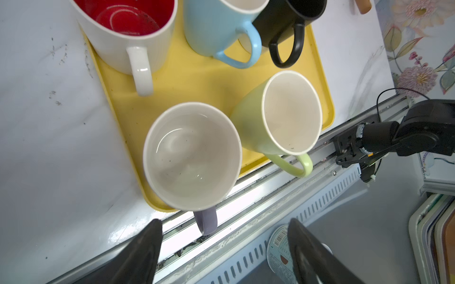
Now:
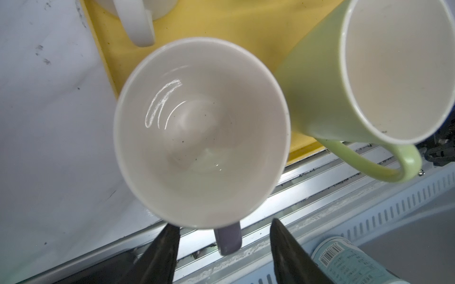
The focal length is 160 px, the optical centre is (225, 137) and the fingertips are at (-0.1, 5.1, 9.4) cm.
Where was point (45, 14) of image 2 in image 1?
[59, 67]
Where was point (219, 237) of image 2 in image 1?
[201, 221]
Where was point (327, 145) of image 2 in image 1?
[270, 157]
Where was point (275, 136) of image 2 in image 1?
[233, 155]
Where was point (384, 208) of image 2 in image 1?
[315, 201]
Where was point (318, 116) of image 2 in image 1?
[258, 141]
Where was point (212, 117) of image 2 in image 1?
[191, 142]
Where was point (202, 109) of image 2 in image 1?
[184, 136]
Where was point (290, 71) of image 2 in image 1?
[241, 113]
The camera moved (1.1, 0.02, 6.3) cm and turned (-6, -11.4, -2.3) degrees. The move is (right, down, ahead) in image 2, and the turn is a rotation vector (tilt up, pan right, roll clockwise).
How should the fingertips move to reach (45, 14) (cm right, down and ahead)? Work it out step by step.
Same point in image 1: (59, 67)
Lens distortion: small
Corrected for the turn = (59, 67) rotated by (6, 11.4, 2.3) degrees = (111, 54)
Disparity in x = 111 - 45 = 66 px
Pixels from centre = 111 - 225 = -114 px
Depth = (focal length * move right - pixels from centre * move ahead) / disparity = (160 * 1.1 - (-114) * 6.3) / 66 = (176 - (-718.2)) / 66 = 894.2 / 66 = 13.5 cm
Right of the camera: about -15.2 cm
Down from the camera: about -9.8 cm
From the fingertips = (right, down, depth) - fingertips = (-15.2, -9.8, 13.5) - (-0.1, 5.1, 9.4) = (-15.1, -14.9, 4.1) cm
If I closed now, would that point be between the fingertips? no
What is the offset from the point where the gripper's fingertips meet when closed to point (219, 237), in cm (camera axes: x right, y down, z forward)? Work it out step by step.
Same point in image 1: (201, 221)
Lens distortion: small
Corrected for the turn = (201, 221) rotated by (6, 11.4, 2.3) degrees = (231, 200)
Disparity in y = 200 - 237 = -37 px
Pixels from centre = 200 - 137 = 63 px
Depth = (focal length * move down - pixels from centre * move ahead) / disparity = (160 * 0.02 - 63 * 6.3) / (-37) = (3.2 - 396.9) / (-37) = -393.7 / (-37) = 10.6 cm
Right of the camera: about -0.4 cm
Down from the camera: about 6.2 cm
From the fingertips = (right, down, depth) - fingertips = (-0.4, 6.2, 10.6) - (-0.1, 5.1, 9.4) = (-0.3, 1.1, 1.2) cm
If I closed now, would that point be between the fingertips? maybe
